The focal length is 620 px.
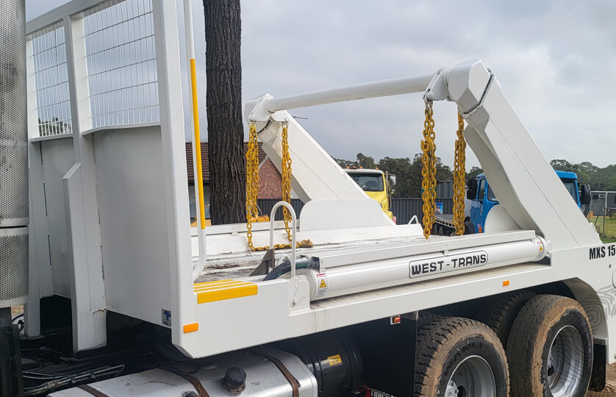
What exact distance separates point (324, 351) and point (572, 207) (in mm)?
2516

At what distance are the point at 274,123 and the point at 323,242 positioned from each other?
1279 mm

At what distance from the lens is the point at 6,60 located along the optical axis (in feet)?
8.45

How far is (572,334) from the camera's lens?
5068 millimetres

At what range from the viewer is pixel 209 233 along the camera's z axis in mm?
5093

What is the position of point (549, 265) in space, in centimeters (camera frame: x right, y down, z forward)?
(182, 50, 471)

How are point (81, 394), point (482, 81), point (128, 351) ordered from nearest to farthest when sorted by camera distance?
point (81, 394), point (128, 351), point (482, 81)

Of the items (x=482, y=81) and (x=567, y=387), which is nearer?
(x=482, y=81)

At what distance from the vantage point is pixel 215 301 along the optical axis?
9.02 ft

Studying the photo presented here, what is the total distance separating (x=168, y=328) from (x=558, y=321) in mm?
3109

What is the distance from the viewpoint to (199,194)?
272cm

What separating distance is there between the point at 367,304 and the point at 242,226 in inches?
88.0

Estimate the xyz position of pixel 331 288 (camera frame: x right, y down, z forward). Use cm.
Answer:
(12, 47, 326)

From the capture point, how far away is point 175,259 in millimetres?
2606

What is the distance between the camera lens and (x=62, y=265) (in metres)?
3.39

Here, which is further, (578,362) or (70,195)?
(578,362)

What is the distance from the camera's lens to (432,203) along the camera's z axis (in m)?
4.36

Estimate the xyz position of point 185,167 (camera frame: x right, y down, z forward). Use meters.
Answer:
(-0.51, -0.13, 2.62)

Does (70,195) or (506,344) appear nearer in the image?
(70,195)

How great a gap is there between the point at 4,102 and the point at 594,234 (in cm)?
449

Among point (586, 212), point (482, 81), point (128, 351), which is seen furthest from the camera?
point (586, 212)

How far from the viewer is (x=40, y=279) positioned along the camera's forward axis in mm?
3518

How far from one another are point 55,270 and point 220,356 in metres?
1.08
